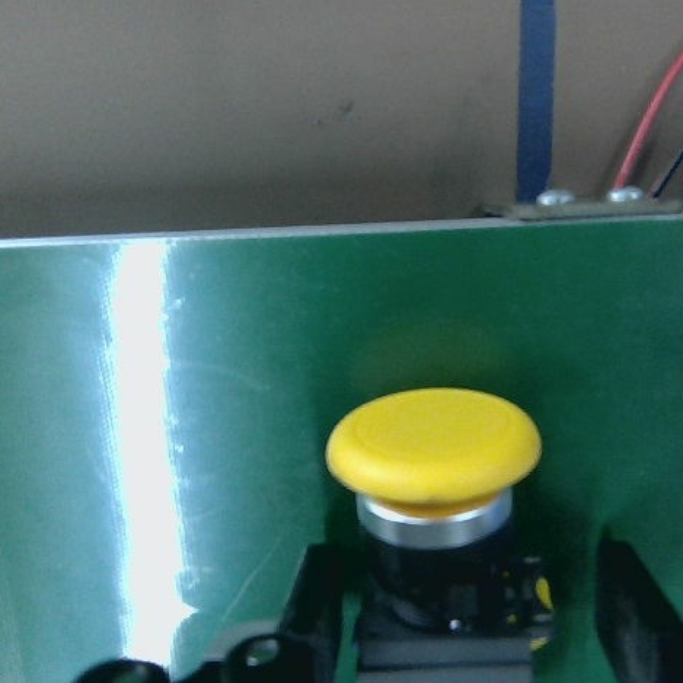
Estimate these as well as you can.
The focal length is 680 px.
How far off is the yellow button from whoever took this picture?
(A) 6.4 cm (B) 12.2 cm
(B) 12.2 cm
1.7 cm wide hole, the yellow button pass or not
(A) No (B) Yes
(A) No
